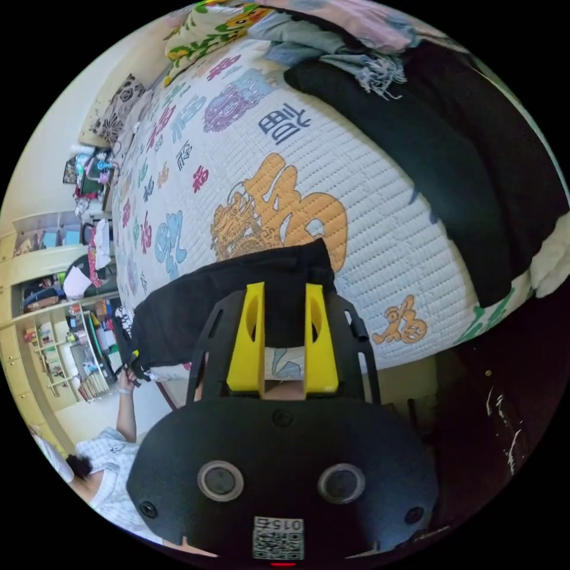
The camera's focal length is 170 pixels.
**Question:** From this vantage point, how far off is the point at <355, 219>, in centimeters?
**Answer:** 14.3 centimeters

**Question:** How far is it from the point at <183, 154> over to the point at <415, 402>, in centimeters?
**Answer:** 115.9 centimeters

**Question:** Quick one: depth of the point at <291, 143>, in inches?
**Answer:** 6.1 inches

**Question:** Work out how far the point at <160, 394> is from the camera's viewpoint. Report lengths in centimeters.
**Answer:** 196.0 centimeters

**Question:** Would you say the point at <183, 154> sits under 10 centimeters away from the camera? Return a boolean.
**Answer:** false

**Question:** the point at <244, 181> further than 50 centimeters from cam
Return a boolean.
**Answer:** false

